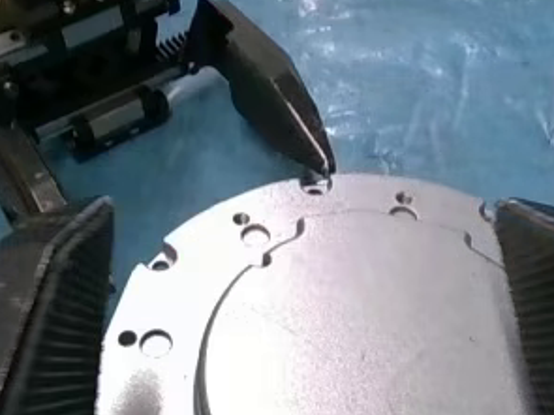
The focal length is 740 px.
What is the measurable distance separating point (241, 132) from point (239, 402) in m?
0.155

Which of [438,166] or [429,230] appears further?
[438,166]

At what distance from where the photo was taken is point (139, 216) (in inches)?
8.84

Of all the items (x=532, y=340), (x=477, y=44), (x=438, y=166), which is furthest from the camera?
(x=477, y=44)

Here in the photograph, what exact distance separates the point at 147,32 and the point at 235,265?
13.0 centimetres

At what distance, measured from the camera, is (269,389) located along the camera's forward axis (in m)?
0.101

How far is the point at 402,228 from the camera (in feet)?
0.395

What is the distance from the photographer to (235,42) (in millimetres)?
218

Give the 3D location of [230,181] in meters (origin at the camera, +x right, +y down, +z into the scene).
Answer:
(-0.015, -0.008, 0.231)

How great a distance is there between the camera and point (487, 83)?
0.811 ft

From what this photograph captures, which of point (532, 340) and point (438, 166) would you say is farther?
point (438, 166)

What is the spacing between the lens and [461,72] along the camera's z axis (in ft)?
0.831

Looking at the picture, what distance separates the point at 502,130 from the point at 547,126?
13 mm

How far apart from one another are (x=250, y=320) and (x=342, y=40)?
0.609 feet

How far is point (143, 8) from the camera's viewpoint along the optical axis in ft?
0.718

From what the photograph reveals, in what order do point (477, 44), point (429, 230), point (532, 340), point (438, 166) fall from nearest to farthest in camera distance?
point (532, 340), point (429, 230), point (438, 166), point (477, 44)

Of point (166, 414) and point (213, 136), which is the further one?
point (213, 136)

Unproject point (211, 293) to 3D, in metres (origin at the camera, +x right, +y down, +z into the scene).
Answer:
(-0.011, 0.014, 0.119)

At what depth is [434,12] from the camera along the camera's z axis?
28.2cm

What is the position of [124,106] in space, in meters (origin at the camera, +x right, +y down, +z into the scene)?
(-0.050, -0.033, 0.240)

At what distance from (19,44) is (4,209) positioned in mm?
48

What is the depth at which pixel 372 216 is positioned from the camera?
12.3 cm

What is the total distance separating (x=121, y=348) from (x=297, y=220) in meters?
0.036
